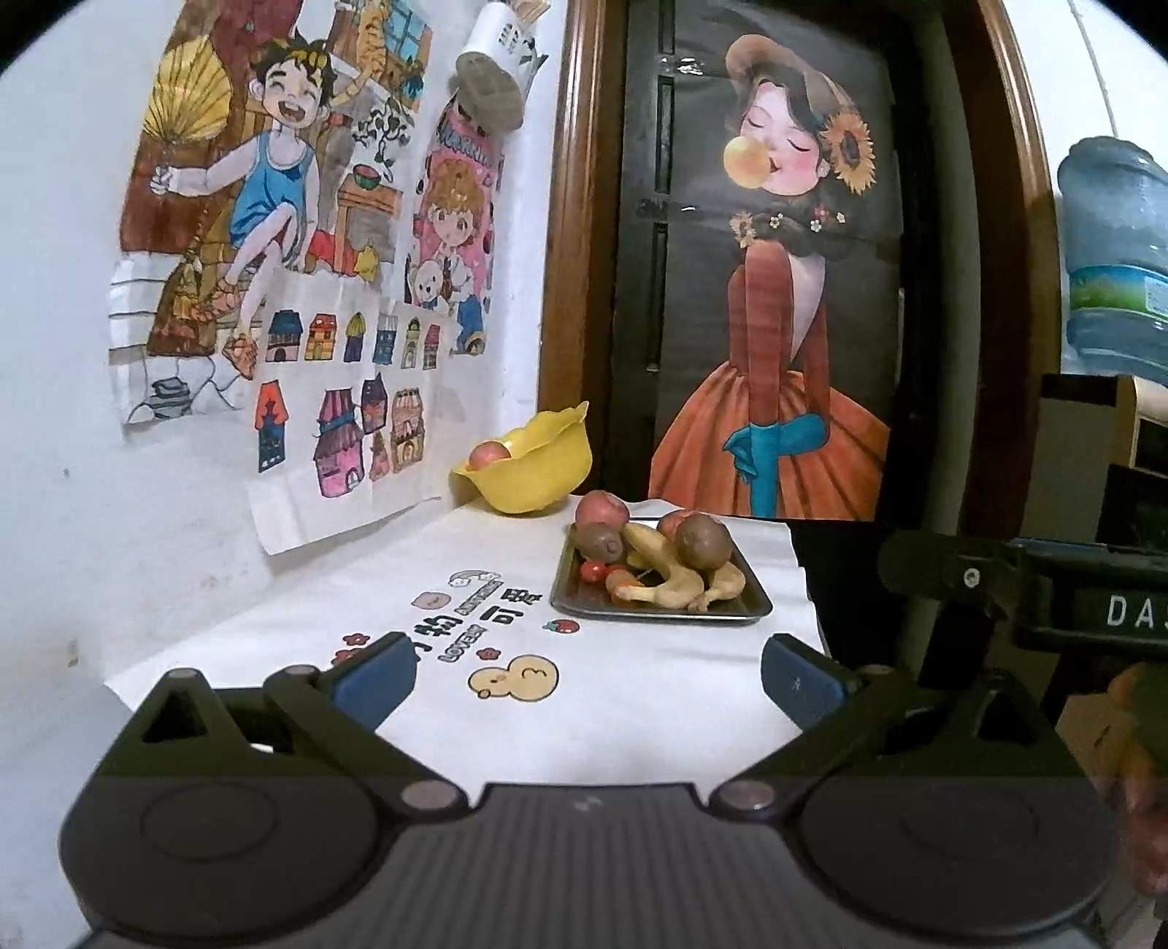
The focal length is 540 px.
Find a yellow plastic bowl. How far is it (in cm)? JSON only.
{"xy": [549, 463], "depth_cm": 72.6}
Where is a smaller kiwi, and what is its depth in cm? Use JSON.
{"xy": [703, 542], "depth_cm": 50.2}
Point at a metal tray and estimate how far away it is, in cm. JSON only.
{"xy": [577, 598], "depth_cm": 50.3}
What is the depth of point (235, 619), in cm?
38.5
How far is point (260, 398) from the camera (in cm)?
40.7
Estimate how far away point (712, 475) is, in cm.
118.2
